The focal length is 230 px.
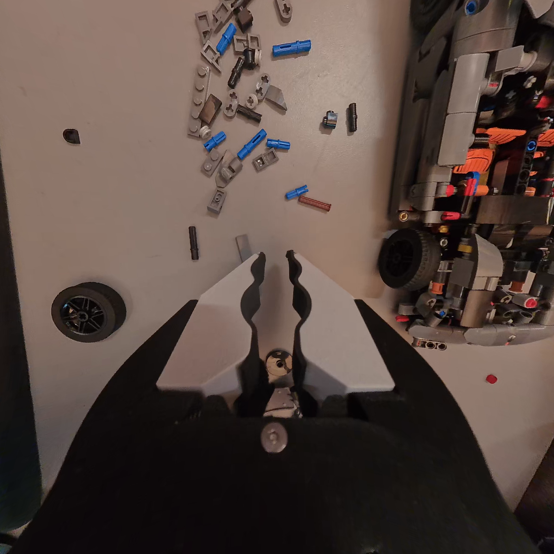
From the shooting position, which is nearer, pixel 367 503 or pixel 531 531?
pixel 367 503

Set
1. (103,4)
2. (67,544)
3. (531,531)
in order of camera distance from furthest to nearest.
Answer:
1. (531,531)
2. (103,4)
3. (67,544)

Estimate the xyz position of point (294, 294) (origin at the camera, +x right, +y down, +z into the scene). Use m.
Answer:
(0.008, 0.008, 0.108)

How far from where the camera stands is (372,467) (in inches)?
1.78

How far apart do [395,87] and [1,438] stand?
0.38 meters

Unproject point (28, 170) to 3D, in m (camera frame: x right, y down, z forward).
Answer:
(-0.162, -0.070, 0.152)

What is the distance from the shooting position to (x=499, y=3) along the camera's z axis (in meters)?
0.11

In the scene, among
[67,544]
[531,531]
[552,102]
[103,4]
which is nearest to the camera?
[67,544]

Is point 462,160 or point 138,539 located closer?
point 138,539

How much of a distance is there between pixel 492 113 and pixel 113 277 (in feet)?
0.90

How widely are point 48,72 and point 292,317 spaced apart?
8.81 inches

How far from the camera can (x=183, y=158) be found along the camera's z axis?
0.16 metres

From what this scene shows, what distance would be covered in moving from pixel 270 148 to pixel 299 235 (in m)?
0.06

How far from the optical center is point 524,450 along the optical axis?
0.24 metres

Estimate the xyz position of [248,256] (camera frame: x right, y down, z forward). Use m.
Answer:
(-0.022, -0.016, 0.175)

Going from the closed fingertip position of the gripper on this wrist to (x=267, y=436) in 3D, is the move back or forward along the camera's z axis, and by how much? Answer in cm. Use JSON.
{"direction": "back", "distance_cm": 10.2}

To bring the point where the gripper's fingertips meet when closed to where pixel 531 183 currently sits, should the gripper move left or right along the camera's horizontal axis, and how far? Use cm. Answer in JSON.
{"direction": "right", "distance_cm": 15.9}

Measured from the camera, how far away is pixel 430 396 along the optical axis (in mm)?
61

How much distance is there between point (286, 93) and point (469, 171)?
128 mm

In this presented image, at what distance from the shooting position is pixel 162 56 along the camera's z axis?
0.14 m

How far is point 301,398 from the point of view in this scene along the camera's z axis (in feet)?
0.65

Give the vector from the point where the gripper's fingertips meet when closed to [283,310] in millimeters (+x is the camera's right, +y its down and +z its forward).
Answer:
(5, 42, 36)

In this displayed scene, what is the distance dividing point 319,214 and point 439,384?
134 mm

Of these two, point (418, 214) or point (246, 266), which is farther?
point (418, 214)

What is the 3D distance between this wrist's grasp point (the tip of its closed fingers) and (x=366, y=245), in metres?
0.08

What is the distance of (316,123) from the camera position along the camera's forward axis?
159 mm

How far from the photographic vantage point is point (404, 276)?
0.15 m
